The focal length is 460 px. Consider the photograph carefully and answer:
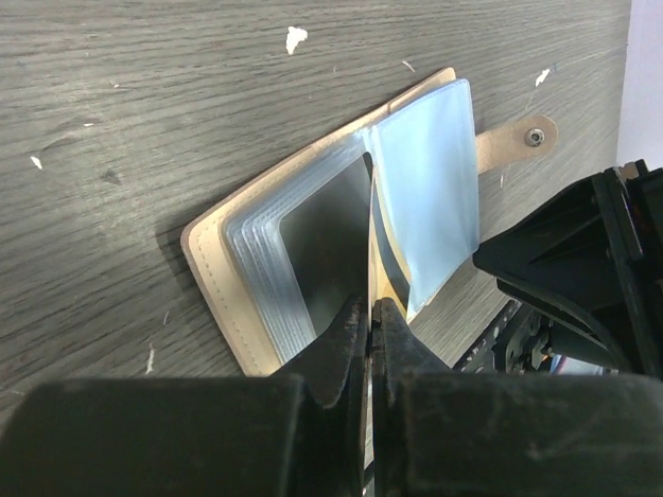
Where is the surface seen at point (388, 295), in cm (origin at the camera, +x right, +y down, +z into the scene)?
(2.3, 1.9, 18.3)

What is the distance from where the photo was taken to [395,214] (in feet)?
0.61

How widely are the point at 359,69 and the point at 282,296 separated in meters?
0.09

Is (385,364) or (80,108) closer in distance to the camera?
(385,364)

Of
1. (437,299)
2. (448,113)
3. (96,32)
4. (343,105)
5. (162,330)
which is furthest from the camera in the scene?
(437,299)

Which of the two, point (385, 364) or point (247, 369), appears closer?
point (385, 364)

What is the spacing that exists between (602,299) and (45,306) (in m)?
0.19

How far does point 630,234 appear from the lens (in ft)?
0.56

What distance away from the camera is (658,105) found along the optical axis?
0.51 m

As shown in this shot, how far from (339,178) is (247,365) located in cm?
6.6

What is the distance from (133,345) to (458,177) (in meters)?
0.16

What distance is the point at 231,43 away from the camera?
0.13m

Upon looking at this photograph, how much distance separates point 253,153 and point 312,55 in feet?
0.13

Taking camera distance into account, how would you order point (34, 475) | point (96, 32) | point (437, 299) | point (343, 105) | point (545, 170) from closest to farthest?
point (34, 475)
point (96, 32)
point (343, 105)
point (437, 299)
point (545, 170)

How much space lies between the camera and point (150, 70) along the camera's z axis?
117 mm

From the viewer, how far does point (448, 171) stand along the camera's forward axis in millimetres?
207

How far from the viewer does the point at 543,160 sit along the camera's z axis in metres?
0.34

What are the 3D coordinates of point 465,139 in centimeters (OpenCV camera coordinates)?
(6.3, -5.1, 21.0)

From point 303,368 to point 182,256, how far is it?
0.06m

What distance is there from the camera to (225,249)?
0.429 ft

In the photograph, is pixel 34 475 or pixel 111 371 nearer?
pixel 34 475

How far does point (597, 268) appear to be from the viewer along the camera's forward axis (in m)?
0.19

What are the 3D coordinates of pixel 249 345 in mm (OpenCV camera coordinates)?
(-24, 30, 142)
